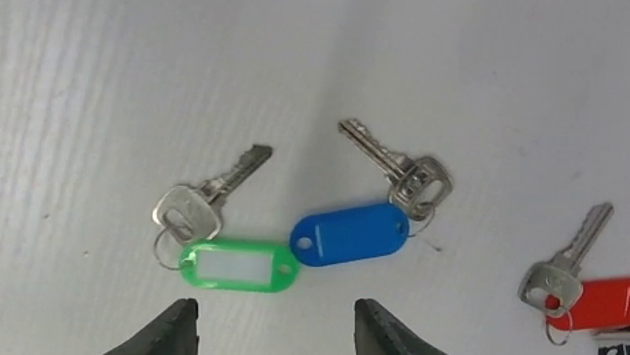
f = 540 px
[request] Which side of the blue tag @ x=370, y=231, right or left from the camera's view, is nearer to the red tag @ x=611, y=302 for a hand to reach in?
[reply] right
[request] In normalised coordinates running from -1 at the left edge to +1 at the right edge, is the silver key @ x=416, y=178's horizontal coordinate positive or negative?
[reply] positive
[request] In Hebrew reading order, which of the red tag @ x=611, y=302 or the blue tag @ x=370, y=231 would be read first?
[reply] the red tag
